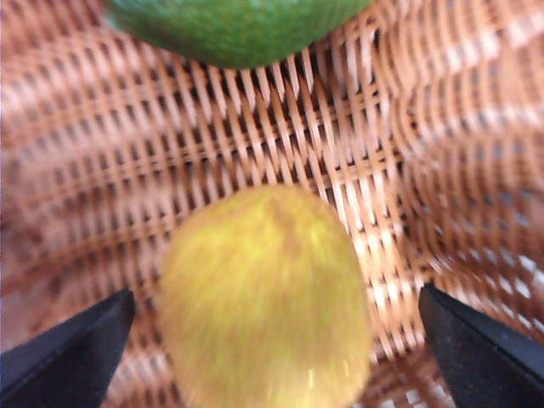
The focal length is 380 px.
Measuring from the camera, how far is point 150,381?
0.14 metres

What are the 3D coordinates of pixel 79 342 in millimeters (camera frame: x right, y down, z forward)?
(-48, 33, 94)

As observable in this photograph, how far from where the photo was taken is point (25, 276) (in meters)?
0.13

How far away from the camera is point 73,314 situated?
0.457 ft

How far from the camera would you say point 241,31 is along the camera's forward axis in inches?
3.65

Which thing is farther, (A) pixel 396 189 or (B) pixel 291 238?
(A) pixel 396 189

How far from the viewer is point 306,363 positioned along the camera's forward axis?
0.09m

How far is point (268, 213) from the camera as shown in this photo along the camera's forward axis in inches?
3.92

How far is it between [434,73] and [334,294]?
6.9 cm

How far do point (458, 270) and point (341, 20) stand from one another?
0.279 feet

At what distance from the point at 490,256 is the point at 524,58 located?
54 millimetres

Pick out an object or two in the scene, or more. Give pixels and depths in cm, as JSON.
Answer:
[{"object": "green fruit", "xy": [234, 25], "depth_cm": 9.1}, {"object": "small rounded orange-tan fruit", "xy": [269, 298], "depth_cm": 9.0}]

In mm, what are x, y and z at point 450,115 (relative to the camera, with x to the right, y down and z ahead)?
(49, -25, 110)

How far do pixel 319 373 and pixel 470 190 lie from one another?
0.07 meters

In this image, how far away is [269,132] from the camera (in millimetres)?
133

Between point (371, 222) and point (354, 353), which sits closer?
point (354, 353)

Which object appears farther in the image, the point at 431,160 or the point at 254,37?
the point at 431,160

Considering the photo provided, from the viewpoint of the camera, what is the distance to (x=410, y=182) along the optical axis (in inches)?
5.21
